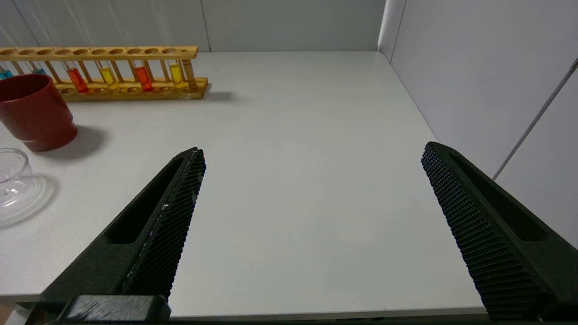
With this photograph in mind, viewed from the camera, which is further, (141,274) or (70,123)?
(70,123)

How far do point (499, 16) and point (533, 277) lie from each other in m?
0.360

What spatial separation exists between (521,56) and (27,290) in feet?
1.771

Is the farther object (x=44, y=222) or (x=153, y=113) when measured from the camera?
(x=153, y=113)

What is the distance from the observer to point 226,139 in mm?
459

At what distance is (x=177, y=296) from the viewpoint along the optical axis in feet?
0.906

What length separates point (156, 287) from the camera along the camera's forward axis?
0.081m

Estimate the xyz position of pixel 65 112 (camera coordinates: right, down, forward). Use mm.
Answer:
(-340, -81, 438)

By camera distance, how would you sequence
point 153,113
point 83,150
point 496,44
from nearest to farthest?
point 496,44 < point 83,150 < point 153,113

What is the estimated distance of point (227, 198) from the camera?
372mm

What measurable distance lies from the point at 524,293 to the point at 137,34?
2.612ft

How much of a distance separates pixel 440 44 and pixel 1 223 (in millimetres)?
627

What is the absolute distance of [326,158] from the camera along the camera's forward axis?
0.427 meters

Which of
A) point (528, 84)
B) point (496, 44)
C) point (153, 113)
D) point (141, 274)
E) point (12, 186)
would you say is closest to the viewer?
point (141, 274)

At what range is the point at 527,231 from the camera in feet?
0.275

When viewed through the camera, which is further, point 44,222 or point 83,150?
point 83,150

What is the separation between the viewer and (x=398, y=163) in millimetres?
419

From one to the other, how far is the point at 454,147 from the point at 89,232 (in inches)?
18.85

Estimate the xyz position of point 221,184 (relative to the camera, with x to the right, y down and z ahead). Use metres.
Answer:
(-0.092, 0.025, 0.390)

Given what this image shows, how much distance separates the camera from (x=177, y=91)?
0.537 meters

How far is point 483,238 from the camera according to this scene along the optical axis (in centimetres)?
8.6

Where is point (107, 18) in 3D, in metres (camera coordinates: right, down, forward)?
(-0.407, -0.326, 0.644)

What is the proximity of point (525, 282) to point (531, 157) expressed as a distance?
280mm
